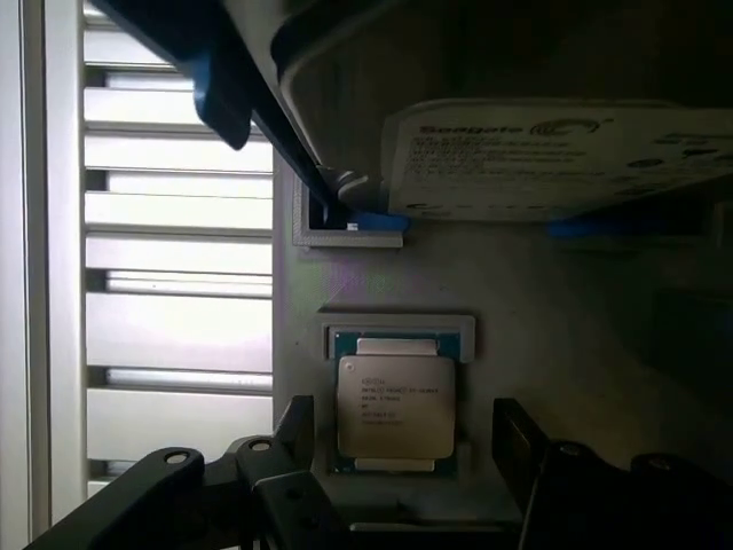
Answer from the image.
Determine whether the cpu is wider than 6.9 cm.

no

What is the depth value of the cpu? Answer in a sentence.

The distance between the camera and the cpu comes out to 16.0 cm.

